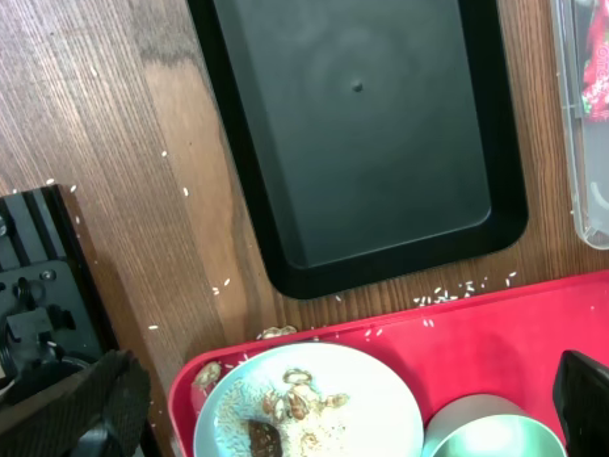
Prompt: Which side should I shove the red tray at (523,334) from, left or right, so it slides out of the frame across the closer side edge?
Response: left

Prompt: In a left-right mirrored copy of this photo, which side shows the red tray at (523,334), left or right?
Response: left

